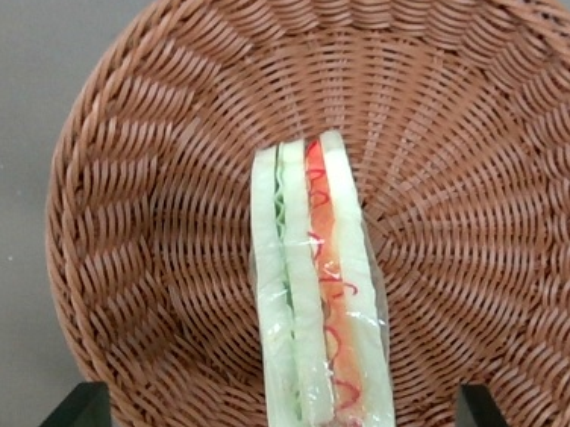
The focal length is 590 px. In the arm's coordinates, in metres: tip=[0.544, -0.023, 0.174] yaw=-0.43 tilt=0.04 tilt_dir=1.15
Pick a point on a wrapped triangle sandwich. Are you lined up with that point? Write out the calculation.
Wrapped triangle sandwich: pixel (320, 311)
Where the gripper would land: (300, 308)
Error right in the picture ≈ 0.008 m
Error up in the picture ≈ -0.001 m
Picture right, in the arm's axes = (cos(yaw), sin(yaw)) = (cos(-0.43), sin(-0.43)) = (0.909, -0.417)
Picture up, in the arm's axes = (-sin(yaw), cos(yaw)) = (0.417, 0.909)
Move = error right × picture right + error up × picture up = 0.008 × (0.909, -0.417) + (-0.001) × (0.417, 0.909) = (0.007, -0.004) m
Target = tip + move = (0.544, -0.023) + (0.007, -0.004) = (0.551, -0.027) m
Distance to move = √(0.007² + (-0.004)²) = 0.008 m
Lined up (within 0.02 m)? 0.008 < 0.02, so yes
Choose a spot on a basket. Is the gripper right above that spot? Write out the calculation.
Basket: pixel (525, 152)
Where the gripper would land: (300, 308)
Error right in the picture ≈ 0.118 m
Error up in the picture ≈ 0.060 m
Picture right, in the arm's axes = (cos(yaw), sin(yaw)) = (cos(-0.43), sin(-0.43)) = (0.909, -0.417)
Picture up, in the arm's axes = (-sin(yaw), cos(yaw)) = (0.417, 0.909)
Move = error right × picture right + error up × picture up = 0.118 × (0.909, -0.417) + 0.060 × (0.417, 0.909) = (0.132, 0.005) m
Target = tip + move = (0.544, -0.023) + (0.132, 0.005) = (0.676, -0.018) m
Distance to move = √(0.132² + 0.005²) = 0.132 m
Lined up (within 0.02 m)? 0.132 ≥ 0.02, so no
